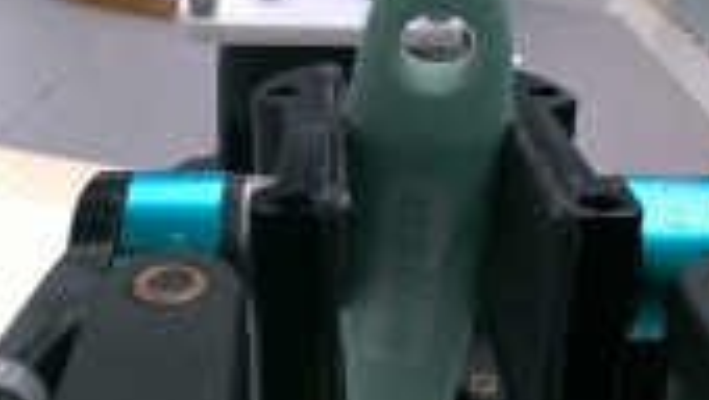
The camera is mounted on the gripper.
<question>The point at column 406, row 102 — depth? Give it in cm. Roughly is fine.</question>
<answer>9 cm</answer>
